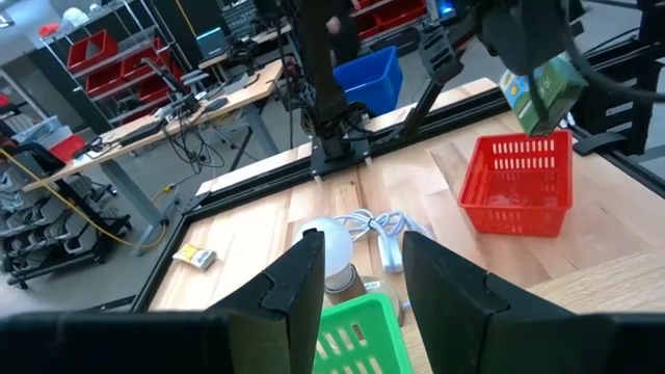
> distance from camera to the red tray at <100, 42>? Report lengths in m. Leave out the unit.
4.12
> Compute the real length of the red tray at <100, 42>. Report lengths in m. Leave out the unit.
0.65
